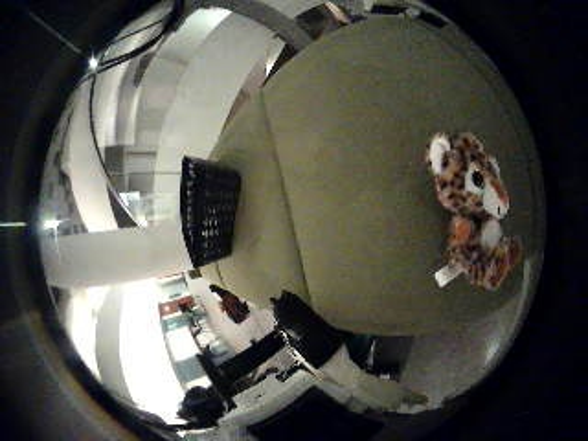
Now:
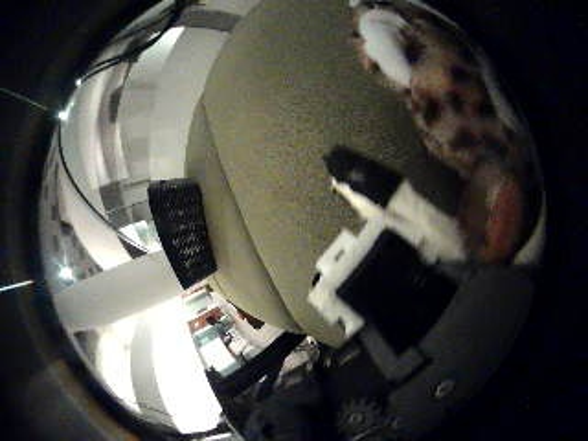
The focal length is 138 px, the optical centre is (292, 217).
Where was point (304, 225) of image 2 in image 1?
[354, 226]
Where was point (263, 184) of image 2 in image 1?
[326, 192]
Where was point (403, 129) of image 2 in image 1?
[423, 188]
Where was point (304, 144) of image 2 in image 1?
[368, 177]
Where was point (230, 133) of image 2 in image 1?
[299, 143]
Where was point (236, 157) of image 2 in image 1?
[301, 164]
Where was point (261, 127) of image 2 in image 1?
[336, 153]
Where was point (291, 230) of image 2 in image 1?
[342, 228]
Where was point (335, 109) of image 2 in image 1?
[393, 165]
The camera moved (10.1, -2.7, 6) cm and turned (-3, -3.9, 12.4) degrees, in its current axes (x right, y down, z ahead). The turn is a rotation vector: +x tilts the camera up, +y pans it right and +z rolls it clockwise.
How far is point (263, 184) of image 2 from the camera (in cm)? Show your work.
Match in image 1: (326, 192)
Lens distortion: small
Corrected for the turn = (326, 192) rotated by (3, 3.9, -12.4) degrees = (329, 176)
Shift in x = 329 - 263 = 66 px
Pixels from centre = 329 - 292 = 37 px
Depth = (focal length * move right - pixels from centre * move ahead) / shift = (138 * 10.1 - 37 * 6) / 66 = (1393.8 - 222) / 66 = 1171.8 / 66 = 17.8 cm
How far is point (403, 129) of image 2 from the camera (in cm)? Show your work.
Match in image 1: (423, 188)
Lens distortion: too large to triangulate
Estimated depth ~ 6.4 cm
